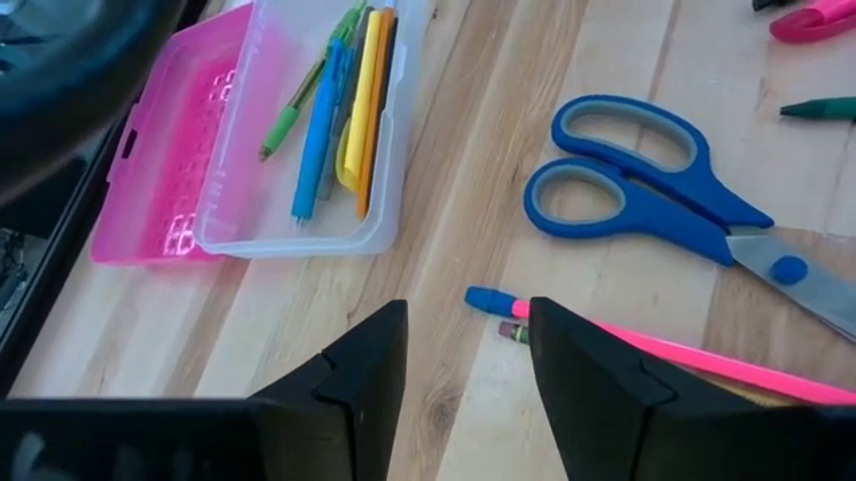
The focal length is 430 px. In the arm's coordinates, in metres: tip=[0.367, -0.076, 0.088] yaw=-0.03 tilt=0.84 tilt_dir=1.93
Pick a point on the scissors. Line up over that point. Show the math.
Scissors: pixel (669, 201)
Where the gripper would land: (541, 368)
Gap right in the picture: about 0.063 m
Gap up in the picture: about 0.065 m
Picture right, in the arm's axes = (cos(yaw), sin(yaw)) = (cos(-0.03), sin(-0.03)) = (1.000, -0.030)
Picture up, in the arm's axes = (-sin(yaw), cos(yaw)) = (0.030, 1.000)
Move = gap right * picture right + gap up * picture up = 0.063 * (1.000, -0.030) + 0.065 * (0.030, 1.000) = (0.065, 0.063) m
Target = tip + move = (0.367, -0.076) + (0.065, 0.063) = (0.432, -0.013) m
Length of the move = sqrt(0.065^2 + 0.063^2) = 0.091 m
Lined up to begin with (within 0.02 m)? 0.091 >= 0.02, so no
